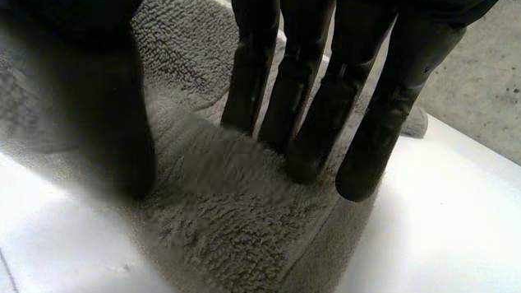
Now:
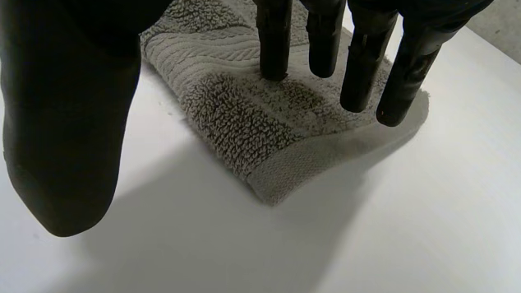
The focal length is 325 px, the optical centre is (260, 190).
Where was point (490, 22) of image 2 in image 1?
out of view
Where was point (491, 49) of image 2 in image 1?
out of view
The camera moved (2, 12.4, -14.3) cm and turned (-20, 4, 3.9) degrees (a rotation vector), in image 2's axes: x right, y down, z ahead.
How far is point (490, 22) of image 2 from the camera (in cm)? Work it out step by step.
In image 1: out of view, so can't triangulate
Depth by eye ≈ 52.8 cm
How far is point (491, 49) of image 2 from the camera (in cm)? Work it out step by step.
In image 1: out of view, so can't triangulate
Depth by eye ≈ 52.0 cm
